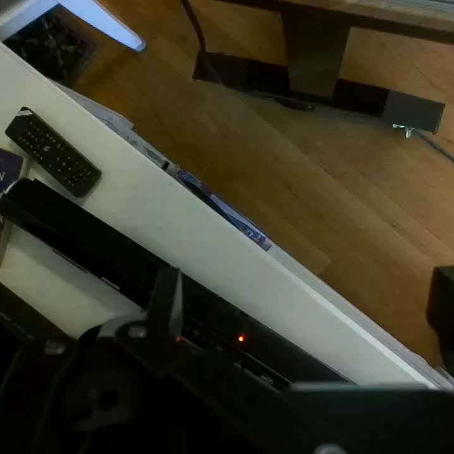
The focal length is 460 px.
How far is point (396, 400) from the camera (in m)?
0.093
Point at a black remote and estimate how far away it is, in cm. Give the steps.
Position in the image: (28, 131)
Opposite edges: (14, 118), (92, 187)
Size in the image = sqrt((92 - 14)**2 + (187 - 118)**2) = 104 px
Real size ~ 16.7 cm
Distance from the camera = focal length * real size / size in the image = 460 * 16.7 / 104 = 73.9 cm
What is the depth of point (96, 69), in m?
1.390
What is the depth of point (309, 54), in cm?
79.3
